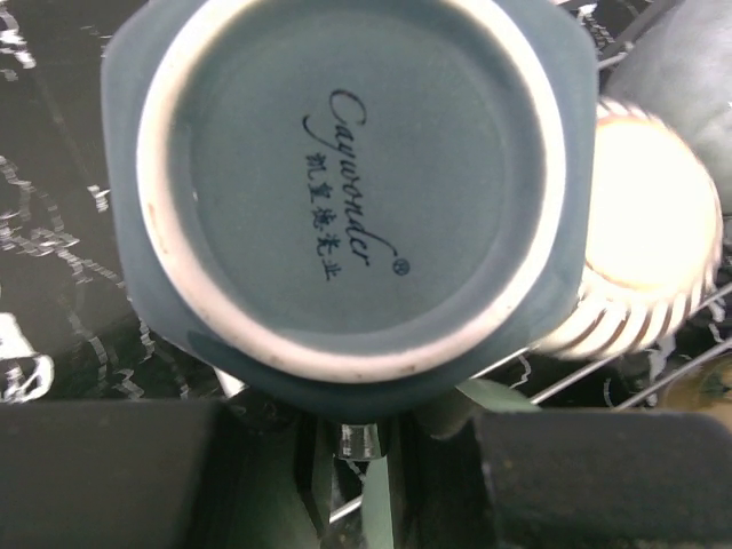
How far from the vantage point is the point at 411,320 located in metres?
0.068

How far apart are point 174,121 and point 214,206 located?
1.3 centimetres

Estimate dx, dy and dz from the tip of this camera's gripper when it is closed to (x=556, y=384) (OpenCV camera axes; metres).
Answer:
(0.111, 0.042, 0.107)

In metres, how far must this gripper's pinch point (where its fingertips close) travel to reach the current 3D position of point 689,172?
0.126

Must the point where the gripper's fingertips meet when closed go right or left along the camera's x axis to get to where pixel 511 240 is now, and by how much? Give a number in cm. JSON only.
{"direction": "right", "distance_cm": 2.3}

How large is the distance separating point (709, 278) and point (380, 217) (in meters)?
0.140

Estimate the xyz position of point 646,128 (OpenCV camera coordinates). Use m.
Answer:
(0.096, -0.052, 0.152)

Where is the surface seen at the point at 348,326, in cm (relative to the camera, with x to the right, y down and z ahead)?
(-0.3, 0.7, 6.8)

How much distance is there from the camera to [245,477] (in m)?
0.048

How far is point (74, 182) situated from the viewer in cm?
24.1

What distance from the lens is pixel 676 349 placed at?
0.272 m

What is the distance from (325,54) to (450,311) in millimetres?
41

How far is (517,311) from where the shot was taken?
6.9 centimetres

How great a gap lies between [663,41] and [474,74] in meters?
0.168

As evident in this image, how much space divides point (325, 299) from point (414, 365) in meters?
0.017

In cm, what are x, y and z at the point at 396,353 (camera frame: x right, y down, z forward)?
(0.4, 1.1, 6.7)

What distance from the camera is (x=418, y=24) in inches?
2.38

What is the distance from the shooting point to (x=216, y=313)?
0.215ft

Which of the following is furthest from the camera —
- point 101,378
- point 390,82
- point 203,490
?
point 101,378

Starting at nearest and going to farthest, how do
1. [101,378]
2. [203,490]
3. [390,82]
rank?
[203,490] < [390,82] < [101,378]

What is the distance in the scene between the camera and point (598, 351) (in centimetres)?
14.3

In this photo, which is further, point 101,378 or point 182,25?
point 101,378

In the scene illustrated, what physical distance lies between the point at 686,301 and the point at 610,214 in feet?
0.125

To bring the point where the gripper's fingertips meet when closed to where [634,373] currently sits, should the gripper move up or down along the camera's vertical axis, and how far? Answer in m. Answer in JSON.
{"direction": "down", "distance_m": 0.037}

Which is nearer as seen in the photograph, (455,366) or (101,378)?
(455,366)

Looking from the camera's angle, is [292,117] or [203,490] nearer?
[203,490]

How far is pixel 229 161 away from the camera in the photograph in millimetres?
66
